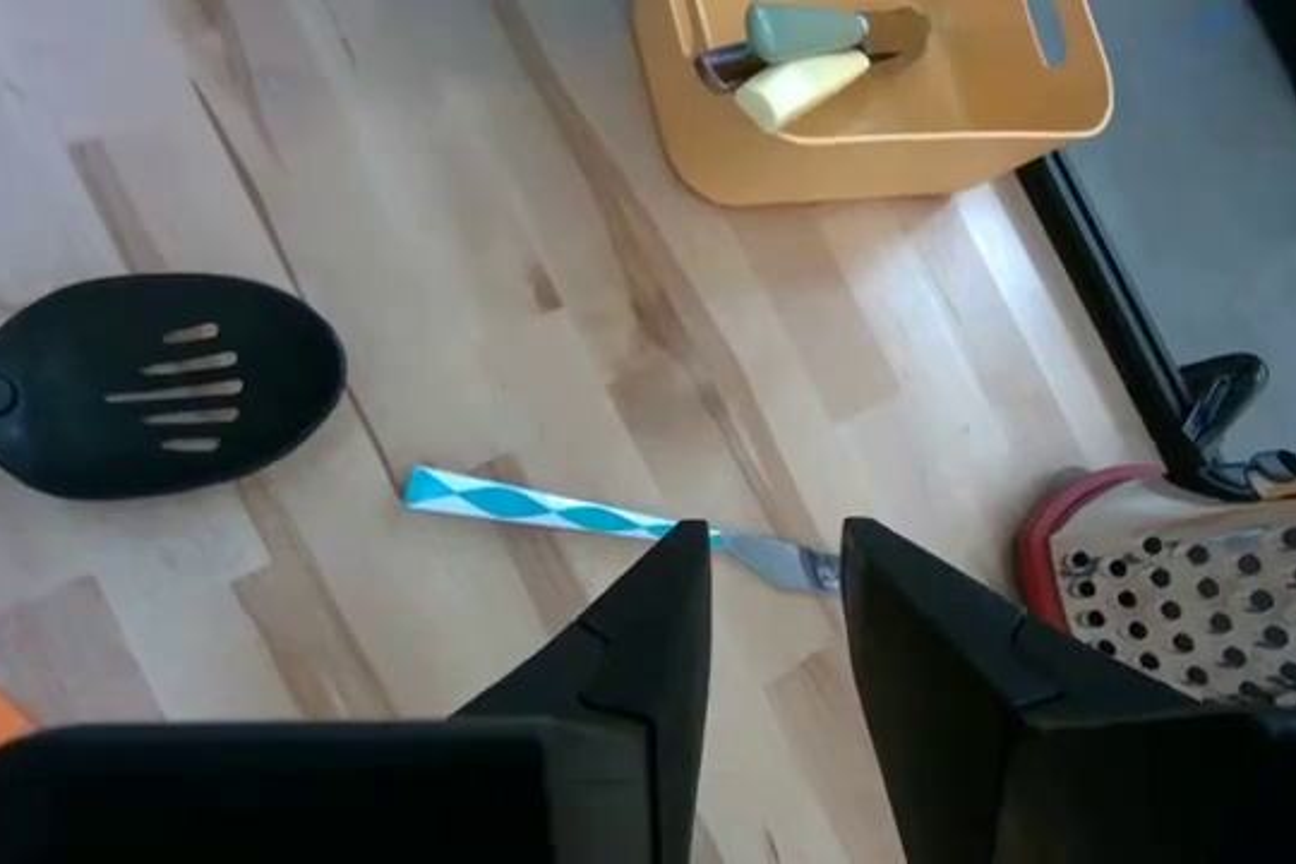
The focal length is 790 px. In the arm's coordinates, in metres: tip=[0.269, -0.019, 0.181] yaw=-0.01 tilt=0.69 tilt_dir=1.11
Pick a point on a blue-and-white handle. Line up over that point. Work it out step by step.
Blue-and-white handle: pixel (531, 510)
Going straight down, the gripper lands at: (565, 599)
Offset right in the image ≈ -0.015 m
Offset up in the image ≈ 0.031 m
Image right, in the arm's axes = (cos(yaw), sin(yaw)) = (cos(-0.01), sin(-0.01)) = (1.000, -0.010)
Image up, in the arm's axes = (-sin(yaw), cos(yaw)) = (0.010, 1.000)
Move = offset right · image right + offset up · image up = -0.015 · (1.000, -0.010) + 0.031 · (0.010, 1.000) = (-0.015, 0.031) m
Goal = tip + move = (0.269, -0.019) + (-0.015, 0.031) = (0.254, 0.012) m
Distance to move = √((-0.015)² + 0.031²) = 0.034 m
Lined up before the move (within 0.02 m)? 0.034 ≥ 0.02, so no
